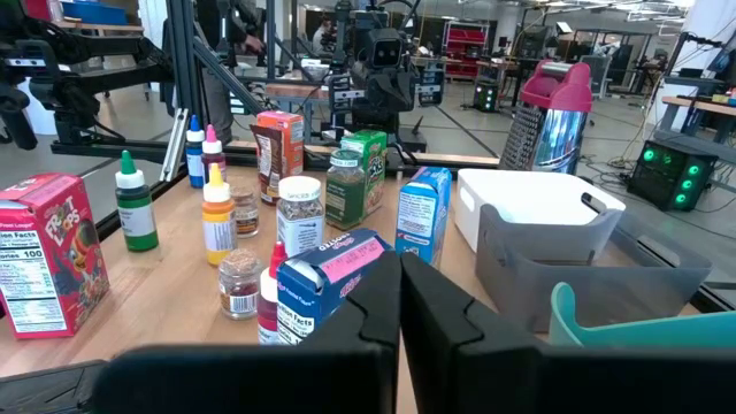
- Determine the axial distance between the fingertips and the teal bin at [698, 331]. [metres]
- 0.143 m
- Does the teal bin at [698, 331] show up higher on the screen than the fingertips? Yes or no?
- No
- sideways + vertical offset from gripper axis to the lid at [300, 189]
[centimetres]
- Left 8.0 cm; down 6.5 cm
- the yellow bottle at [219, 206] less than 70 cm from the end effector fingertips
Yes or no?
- Yes
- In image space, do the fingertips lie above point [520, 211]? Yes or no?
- No
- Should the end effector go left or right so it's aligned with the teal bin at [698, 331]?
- Right
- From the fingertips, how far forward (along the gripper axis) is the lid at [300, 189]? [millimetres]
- 273 mm
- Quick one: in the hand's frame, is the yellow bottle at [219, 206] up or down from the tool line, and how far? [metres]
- Down 0.087 m
